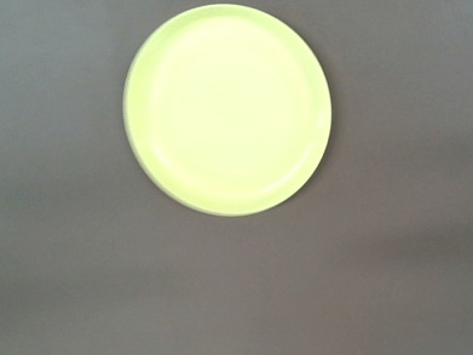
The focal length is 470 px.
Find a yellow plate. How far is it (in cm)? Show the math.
Position in the image: (229, 107)
Opposite edges: (227, 5), (227, 215)
Size in pixels = 215 − 5 = 210 px
Real size ≈ 18.7 cm
Depth = focal length × real size / size in pixels = 470 × 18.7 / 210 = 41.9 cm
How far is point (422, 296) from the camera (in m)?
0.497
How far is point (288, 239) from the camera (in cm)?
47.8
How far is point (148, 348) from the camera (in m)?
0.522
